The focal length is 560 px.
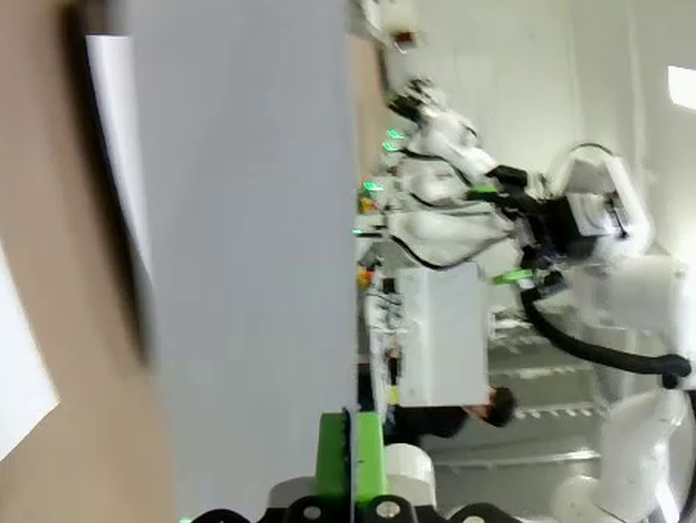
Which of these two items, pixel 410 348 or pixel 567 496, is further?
pixel 410 348

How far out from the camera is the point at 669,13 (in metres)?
2.745

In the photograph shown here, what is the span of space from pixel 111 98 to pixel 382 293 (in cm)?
223.2

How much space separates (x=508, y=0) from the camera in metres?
4.510

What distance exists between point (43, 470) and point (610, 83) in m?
4.579

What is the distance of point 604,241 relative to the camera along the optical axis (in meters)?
0.579

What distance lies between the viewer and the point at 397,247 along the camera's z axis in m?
2.606

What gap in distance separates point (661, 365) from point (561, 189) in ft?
0.832

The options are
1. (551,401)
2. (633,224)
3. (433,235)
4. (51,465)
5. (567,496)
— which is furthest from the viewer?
(551,401)

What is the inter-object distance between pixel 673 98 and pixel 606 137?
52.64 inches

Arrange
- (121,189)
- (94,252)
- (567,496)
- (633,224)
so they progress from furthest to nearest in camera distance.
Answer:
(567,496) > (633,224) > (121,189) > (94,252)

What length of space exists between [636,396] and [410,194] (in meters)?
2.391

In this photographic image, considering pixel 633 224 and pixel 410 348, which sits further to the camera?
pixel 410 348

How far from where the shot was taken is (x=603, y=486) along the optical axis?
2.456ft

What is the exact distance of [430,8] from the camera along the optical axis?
15.238ft

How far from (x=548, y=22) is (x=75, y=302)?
5.113m

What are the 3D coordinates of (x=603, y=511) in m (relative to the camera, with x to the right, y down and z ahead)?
(0.403, 0.388, 0.742)

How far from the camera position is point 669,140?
3134mm

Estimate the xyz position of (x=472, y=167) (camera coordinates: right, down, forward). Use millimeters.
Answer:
(514, -383, 2214)

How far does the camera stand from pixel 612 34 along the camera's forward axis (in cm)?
370.6

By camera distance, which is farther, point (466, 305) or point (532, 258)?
point (466, 305)

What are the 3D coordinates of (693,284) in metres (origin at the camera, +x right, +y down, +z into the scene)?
(0.430, 0.028, 0.595)

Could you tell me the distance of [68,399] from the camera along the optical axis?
1.282 feet
